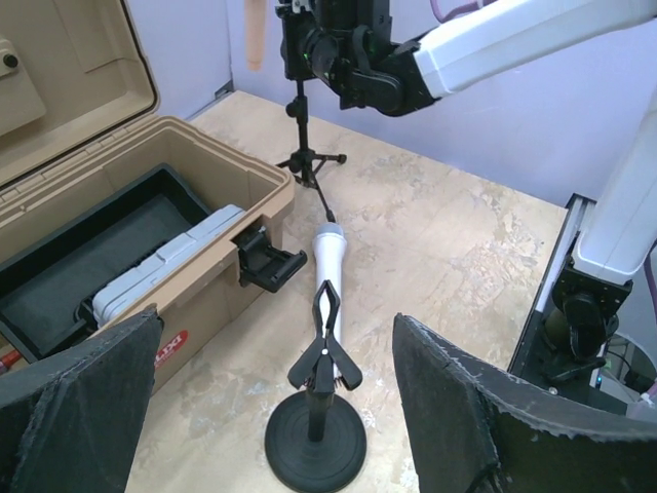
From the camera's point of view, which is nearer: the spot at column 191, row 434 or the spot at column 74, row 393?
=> Should be the spot at column 74, row 393.
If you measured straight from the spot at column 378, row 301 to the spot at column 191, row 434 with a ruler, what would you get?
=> My estimate is 288 mm.
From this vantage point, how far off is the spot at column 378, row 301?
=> Roughly 608 mm.
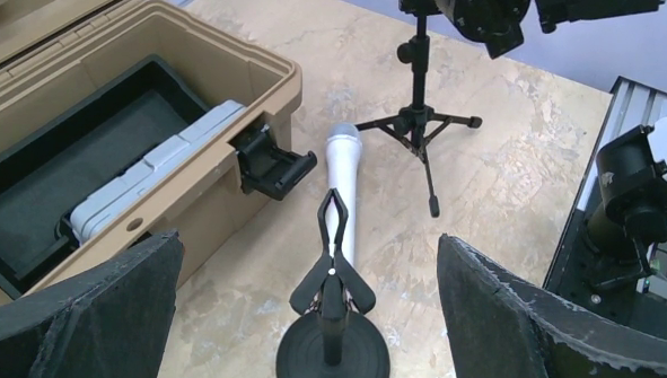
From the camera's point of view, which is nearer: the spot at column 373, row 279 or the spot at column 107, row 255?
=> Should be the spot at column 107, row 255.
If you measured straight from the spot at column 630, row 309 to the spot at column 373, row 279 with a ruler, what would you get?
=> My estimate is 263 mm.
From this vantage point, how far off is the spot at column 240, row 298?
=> Roughly 521 mm.
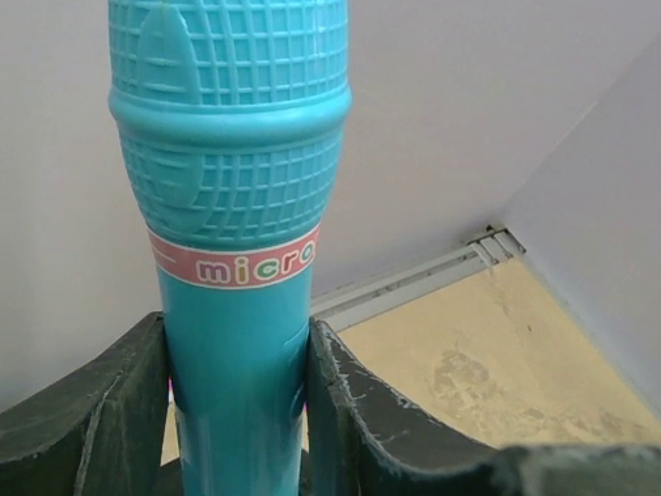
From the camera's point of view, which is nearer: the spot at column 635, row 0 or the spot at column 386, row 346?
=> Should be the spot at column 635, row 0.
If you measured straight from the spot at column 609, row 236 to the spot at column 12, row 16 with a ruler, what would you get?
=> My estimate is 671 mm.
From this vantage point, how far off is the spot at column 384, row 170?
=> Roughly 529 mm.
